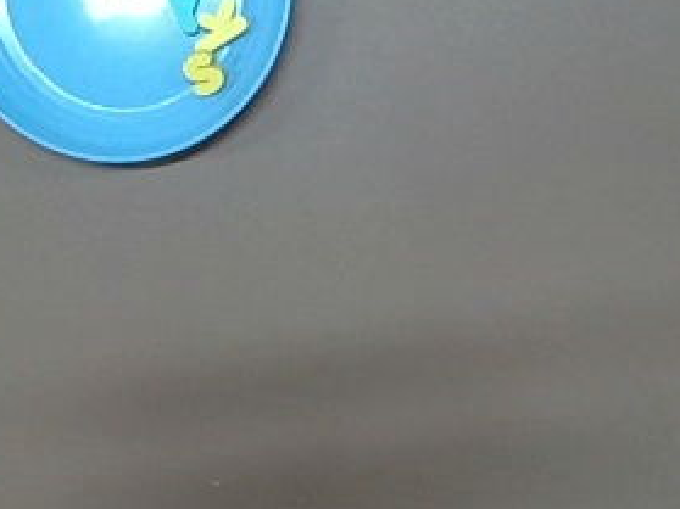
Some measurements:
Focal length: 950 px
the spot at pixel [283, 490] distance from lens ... 58.5 cm
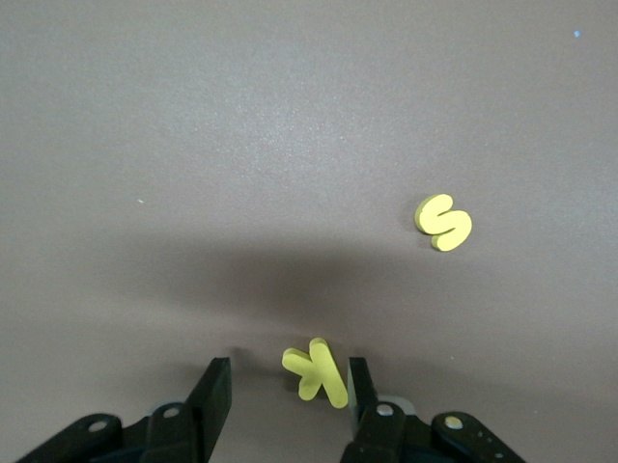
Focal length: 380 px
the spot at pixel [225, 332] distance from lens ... 17.6 cm
